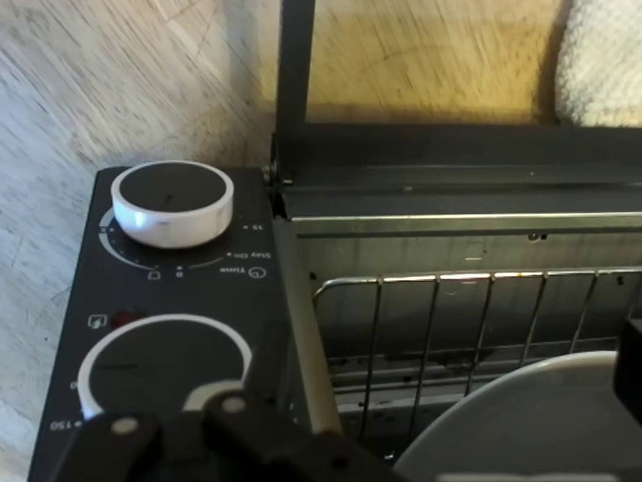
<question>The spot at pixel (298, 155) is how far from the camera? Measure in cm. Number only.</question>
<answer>26.0</answer>
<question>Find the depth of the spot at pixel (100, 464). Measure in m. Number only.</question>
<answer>0.097</answer>
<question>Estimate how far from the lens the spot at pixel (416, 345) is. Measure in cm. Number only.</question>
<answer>32.0</answer>
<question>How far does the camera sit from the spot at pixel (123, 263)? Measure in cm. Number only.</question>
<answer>20.5</answer>
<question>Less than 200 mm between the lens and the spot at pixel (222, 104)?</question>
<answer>No</answer>
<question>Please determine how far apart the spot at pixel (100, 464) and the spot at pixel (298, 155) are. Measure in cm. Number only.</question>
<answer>18.0</answer>
